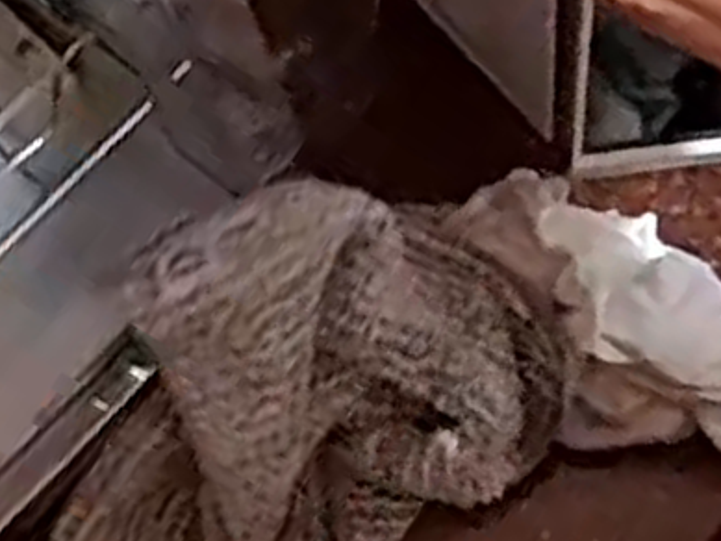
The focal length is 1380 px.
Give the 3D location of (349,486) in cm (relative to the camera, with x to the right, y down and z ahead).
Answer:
(-0.4, 8.5, 54.8)

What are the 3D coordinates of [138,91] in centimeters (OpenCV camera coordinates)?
(-8.6, -7.0, 56.8)

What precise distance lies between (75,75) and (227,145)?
0.063 m

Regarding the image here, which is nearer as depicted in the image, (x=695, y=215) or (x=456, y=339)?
(x=456, y=339)

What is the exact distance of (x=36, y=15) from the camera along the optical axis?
0.554 metres

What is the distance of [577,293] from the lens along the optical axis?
0.505 meters

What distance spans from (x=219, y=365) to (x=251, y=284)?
36 millimetres

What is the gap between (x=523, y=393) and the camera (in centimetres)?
51.0

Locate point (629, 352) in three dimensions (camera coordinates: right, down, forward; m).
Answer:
(0.099, 0.030, 0.499)

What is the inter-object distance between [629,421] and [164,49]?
23.5cm

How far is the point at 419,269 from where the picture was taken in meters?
0.519

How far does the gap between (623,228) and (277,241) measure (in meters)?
0.150

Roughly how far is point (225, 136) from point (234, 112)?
10mm

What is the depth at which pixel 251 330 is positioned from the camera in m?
0.489

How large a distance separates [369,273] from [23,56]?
0.537 ft

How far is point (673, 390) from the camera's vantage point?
510mm

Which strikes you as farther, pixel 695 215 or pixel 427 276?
pixel 695 215

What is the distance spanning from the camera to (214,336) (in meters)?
0.492

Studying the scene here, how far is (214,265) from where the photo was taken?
1.574 feet

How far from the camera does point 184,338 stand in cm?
49.6
